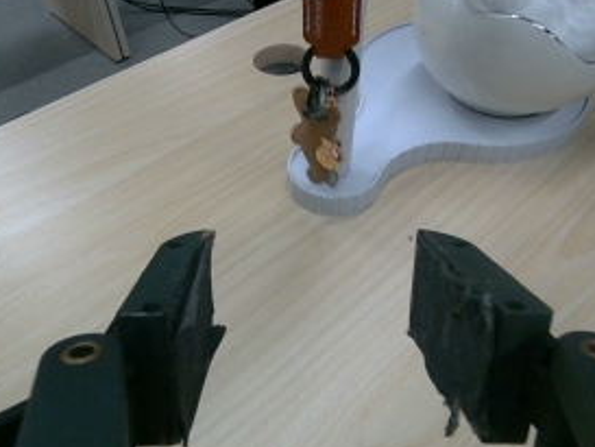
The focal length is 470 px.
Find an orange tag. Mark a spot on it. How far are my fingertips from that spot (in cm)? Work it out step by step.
Where the fingertips would meet: at (317, 264), depth: about 11.4 cm
Orange tag: at (343, 25), depth: about 21.3 cm
Ahead = object depth - fingertip depth = 21.3 - 11.4 = 9.9 cm
Right of the fingertips: about 2.0 cm
Down from the fingertips: about -10.2 cm
Distance = sqrt(ahead^2 + right^2 + down^2) = sqrt(9.9^2 + 2.0^2 + (-10.2)^2) = 14.4 cm
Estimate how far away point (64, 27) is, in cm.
175.7
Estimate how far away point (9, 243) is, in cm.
28.0
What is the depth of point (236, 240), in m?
0.277
